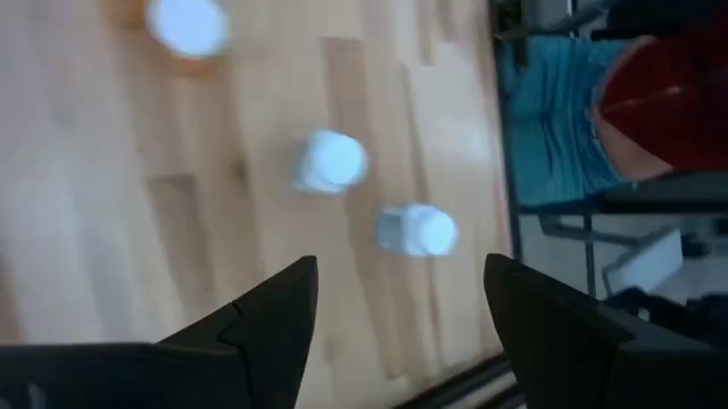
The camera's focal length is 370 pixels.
Operator: What's the z-distance of the surface at (428, 181) from the camera? Tell me briefly.
Robot: Depth: 428 millimetres.
Operator: Looking at this photo, is the surface at (205, 233) farther from the camera than the surface at (391, 65)? Return a boolean.
Robot: False
Operator: Would you say the surface at (329, 33) sits under 700 millimetres away from the camera? Return a boolean.
Robot: True
Operator: How far is the surface at (708, 117) to the surface at (205, 233)? Tell me briefly.
Robot: About 836 millimetres.
Operator: Report the depth difference of the surface at (708, 117) with respect to the surface at (212, 238). Tell me briefly.
Robot: 326 millimetres farther.
Operator: How far back from the lens is the surface at (35, 23)? Answer in a sentence.
Robot: I'd say 263 millimetres.
